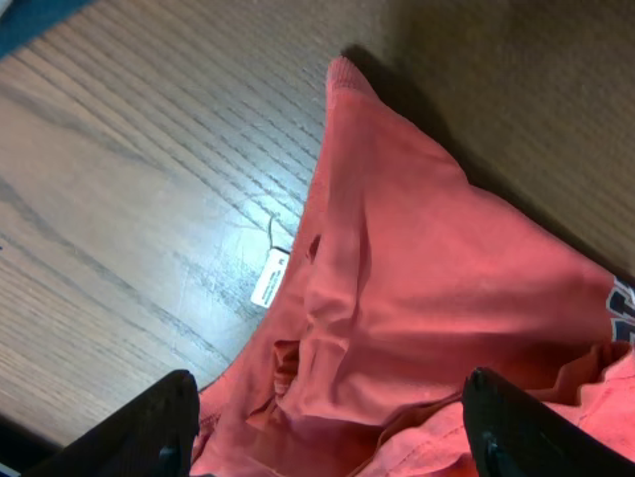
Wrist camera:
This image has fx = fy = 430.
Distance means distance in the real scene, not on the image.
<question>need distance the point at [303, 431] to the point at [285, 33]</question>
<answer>roughly 0.174 m</answer>
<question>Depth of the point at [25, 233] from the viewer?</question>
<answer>roughly 0.222 m</answer>
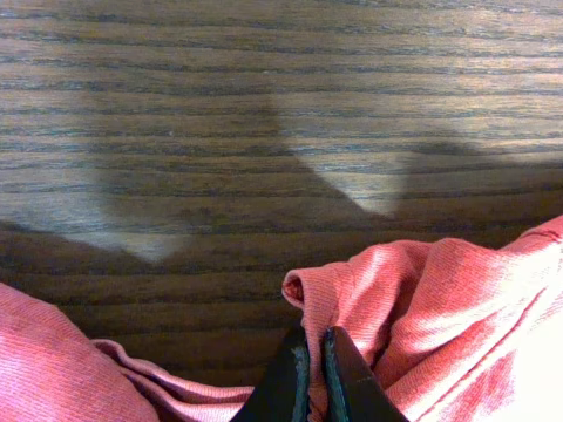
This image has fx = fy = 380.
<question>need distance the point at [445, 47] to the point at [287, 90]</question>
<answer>roughly 0.049 m</answer>
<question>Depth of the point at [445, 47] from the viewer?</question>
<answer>roughly 0.109 m</answer>
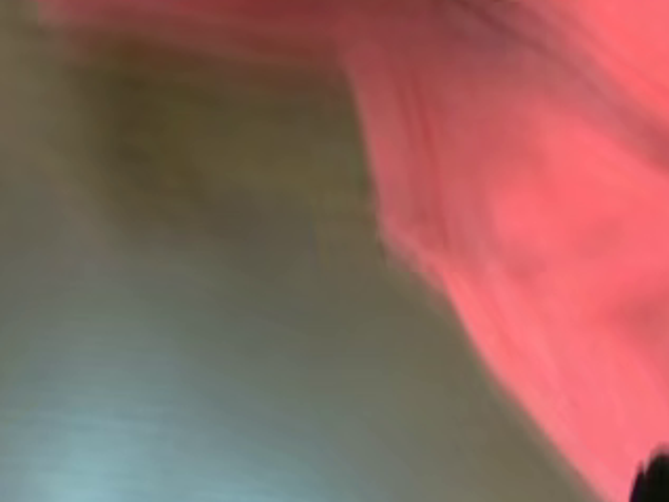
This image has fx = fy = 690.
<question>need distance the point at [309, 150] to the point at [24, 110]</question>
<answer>roughly 0.094 m</answer>
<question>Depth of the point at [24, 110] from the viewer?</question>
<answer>roughly 0.217 m</answer>
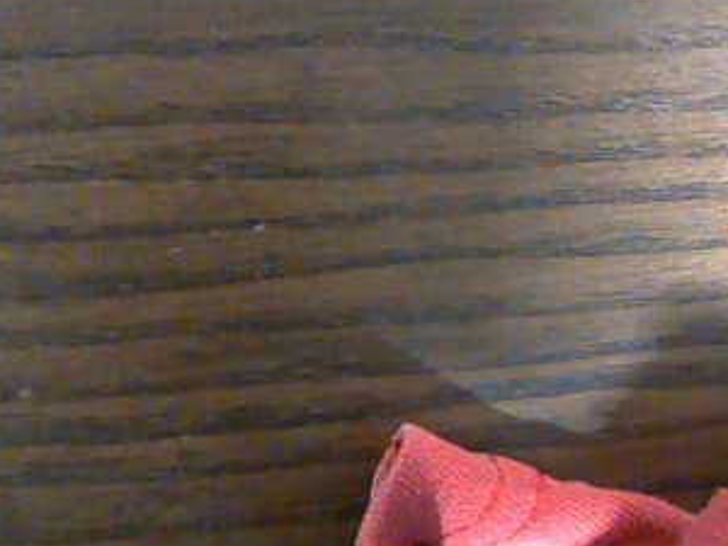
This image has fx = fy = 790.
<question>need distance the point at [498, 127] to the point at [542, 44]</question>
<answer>roughly 0.011 m</answer>
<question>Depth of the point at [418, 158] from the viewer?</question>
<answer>roughly 0.089 m</answer>
